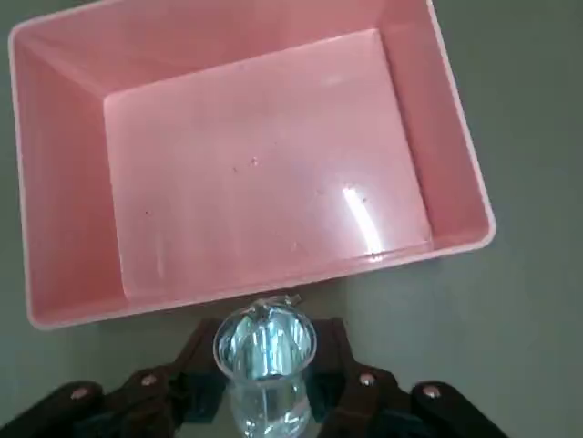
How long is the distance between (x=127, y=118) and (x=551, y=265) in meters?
0.43

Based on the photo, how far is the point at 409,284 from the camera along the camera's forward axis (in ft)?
1.04

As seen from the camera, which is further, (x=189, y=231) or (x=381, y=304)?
(x=189, y=231)

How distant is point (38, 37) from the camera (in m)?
0.29

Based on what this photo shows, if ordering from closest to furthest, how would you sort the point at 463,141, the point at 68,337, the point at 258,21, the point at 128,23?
the point at 463,141, the point at 128,23, the point at 258,21, the point at 68,337

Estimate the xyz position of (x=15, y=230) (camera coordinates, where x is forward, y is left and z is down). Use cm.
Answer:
(36.9, 29.4, 0.8)

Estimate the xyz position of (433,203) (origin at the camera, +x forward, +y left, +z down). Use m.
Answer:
(0.307, -0.121, -0.017)

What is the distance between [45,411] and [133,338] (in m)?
0.28

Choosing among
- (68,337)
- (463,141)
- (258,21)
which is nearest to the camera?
(463,141)

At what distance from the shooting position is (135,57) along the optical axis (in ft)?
1.08

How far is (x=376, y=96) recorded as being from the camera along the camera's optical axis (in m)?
0.34

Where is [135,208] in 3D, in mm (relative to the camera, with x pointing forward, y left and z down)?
(353, 160, -14)

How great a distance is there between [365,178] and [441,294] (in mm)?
125

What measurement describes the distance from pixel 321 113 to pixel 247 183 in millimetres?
99

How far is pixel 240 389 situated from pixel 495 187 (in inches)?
11.81

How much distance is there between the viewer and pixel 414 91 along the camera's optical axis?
29.8cm

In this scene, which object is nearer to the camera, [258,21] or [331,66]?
[258,21]

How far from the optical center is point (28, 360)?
0.35m

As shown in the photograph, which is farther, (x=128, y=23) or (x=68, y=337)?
(x=68, y=337)

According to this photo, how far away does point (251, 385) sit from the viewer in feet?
0.37

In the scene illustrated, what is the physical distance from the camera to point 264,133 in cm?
34.8

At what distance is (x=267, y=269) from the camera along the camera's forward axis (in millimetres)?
330

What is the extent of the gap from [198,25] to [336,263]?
244mm
